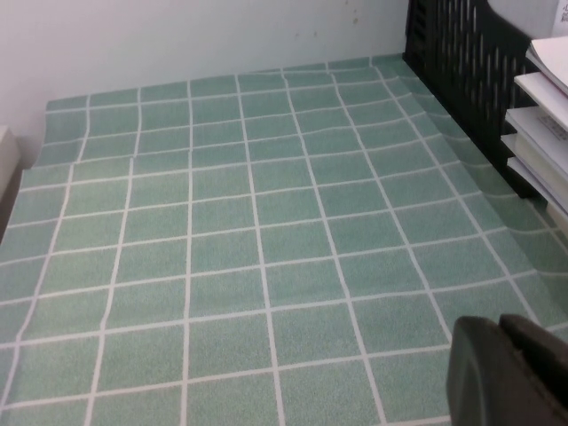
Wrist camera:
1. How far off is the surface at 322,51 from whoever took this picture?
roughly 57.4 centimeters
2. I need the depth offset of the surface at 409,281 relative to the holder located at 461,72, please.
roughly -12.0 centimeters
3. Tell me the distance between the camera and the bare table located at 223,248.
roughly 36.9 centimeters
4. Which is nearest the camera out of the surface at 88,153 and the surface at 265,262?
the surface at 265,262
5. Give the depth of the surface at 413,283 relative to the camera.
roughly 33.2 centimeters
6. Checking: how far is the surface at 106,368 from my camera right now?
roughly 29.8 centimeters
